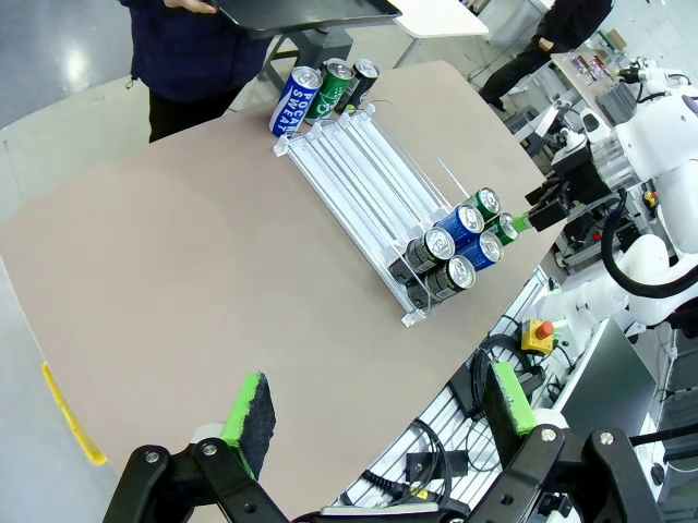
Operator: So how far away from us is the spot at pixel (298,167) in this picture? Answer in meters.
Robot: 0.662
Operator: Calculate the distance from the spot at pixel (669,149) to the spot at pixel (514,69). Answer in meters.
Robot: 2.367
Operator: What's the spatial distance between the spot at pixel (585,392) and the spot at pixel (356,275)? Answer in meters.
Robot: 0.766
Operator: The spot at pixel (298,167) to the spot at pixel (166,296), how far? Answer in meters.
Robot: 0.314
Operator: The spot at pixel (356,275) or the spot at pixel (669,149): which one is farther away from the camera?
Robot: spot at pixel (356,275)
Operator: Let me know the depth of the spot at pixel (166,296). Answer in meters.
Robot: 0.493
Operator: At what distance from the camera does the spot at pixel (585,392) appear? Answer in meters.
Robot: 0.907
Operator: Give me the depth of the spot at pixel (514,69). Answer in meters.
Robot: 2.276
